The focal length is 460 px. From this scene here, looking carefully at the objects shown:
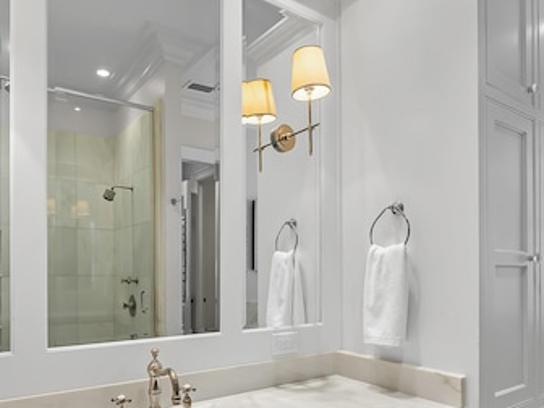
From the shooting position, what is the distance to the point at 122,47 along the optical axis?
152cm

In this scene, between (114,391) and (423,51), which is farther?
(423,51)

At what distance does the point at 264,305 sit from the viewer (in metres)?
1.76

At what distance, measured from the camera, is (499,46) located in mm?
1683

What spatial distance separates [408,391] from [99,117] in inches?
55.7

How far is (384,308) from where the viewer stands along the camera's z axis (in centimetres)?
168

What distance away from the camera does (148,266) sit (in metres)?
1.50

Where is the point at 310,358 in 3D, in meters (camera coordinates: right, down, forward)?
(0.15, 0.63, 1.83)

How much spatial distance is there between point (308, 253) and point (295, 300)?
204 mm

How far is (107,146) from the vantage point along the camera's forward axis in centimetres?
144

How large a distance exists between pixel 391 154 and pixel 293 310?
0.71m

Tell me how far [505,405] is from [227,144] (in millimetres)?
1316

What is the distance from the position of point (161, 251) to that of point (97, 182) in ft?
1.02

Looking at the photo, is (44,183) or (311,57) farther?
(311,57)

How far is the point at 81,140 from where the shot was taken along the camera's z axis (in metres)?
1.39

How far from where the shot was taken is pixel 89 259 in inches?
54.1

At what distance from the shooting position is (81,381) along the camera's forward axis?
4.20ft

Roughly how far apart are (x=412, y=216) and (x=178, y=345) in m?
0.95

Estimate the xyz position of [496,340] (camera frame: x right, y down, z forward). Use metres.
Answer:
(0.74, 0.46, 1.57)

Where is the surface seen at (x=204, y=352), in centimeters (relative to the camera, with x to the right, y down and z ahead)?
(-24, 52, 155)
